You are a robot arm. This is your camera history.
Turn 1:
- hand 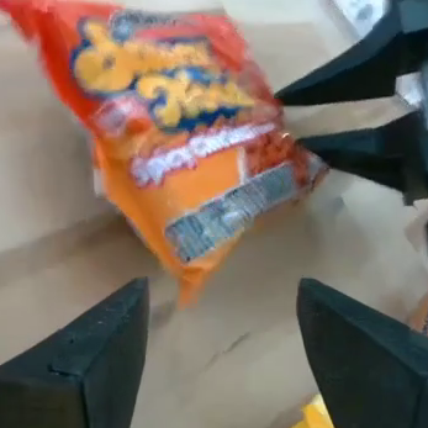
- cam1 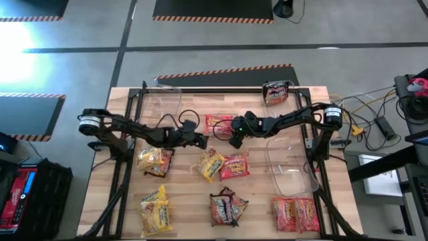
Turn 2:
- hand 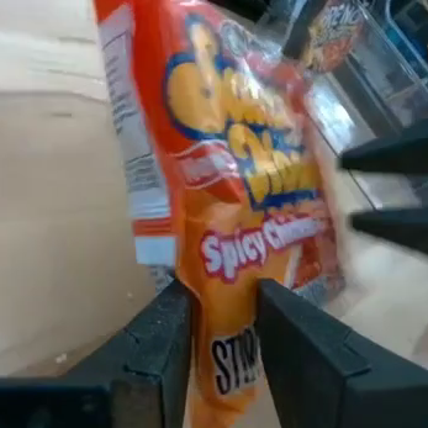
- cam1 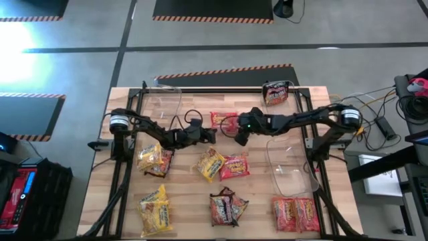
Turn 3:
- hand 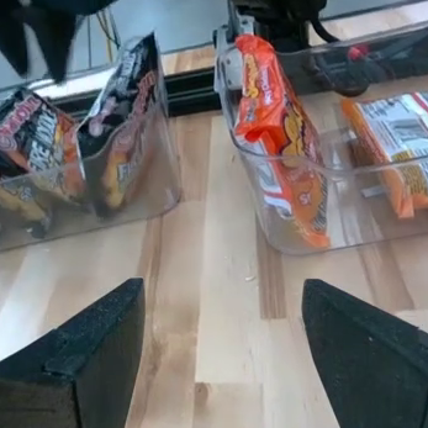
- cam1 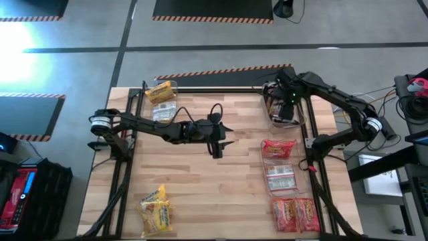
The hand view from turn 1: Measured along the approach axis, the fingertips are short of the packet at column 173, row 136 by 0.05 m.
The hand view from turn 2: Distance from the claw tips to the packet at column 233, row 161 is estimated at 0.04 m.
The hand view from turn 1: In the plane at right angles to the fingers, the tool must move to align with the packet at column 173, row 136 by 0.02 m to the left and 0.04 m up.
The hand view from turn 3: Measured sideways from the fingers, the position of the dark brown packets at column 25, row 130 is 0.16 m to the left.
